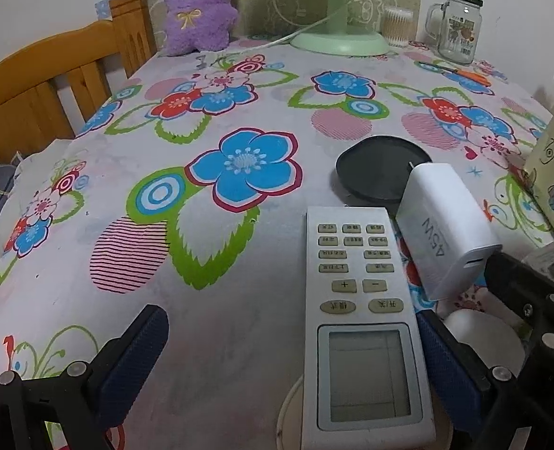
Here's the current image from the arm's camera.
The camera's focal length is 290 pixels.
> How far does the purple plush toy at (199,7) lie from the point of view of this shot?
14.6 in.
> What's the distance to the white remote control at (360,329) from the camera position?
3.9 in.
> What's the distance from my viewpoint to the tall white charger at (445,225)?
4.6 in.
> Distance of the floral tablecloth at (236,121) from the lens?
10.0 in.
> Could you estimate how far the surface at (317,324) is from the camera?
4.0 in.
> The black round disc at (379,173) to the purple plush toy at (199,7), how far?
16.8 in.
> Could you estimate how far the black round disc at (379,173) is from the camera?
6.8 in.
> The surface at (172,340): less than 3 in from camera? True or false?
False.
